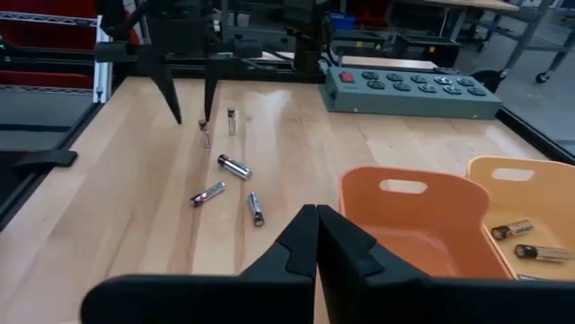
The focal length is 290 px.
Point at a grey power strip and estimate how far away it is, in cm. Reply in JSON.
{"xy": [360, 90], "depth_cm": 50.8}
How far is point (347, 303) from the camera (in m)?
0.07
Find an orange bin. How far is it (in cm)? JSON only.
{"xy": [422, 216], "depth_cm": 30.3}
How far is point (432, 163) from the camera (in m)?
0.43
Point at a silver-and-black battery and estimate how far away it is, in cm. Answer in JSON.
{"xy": [252, 197], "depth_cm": 33.2}
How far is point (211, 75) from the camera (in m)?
0.35
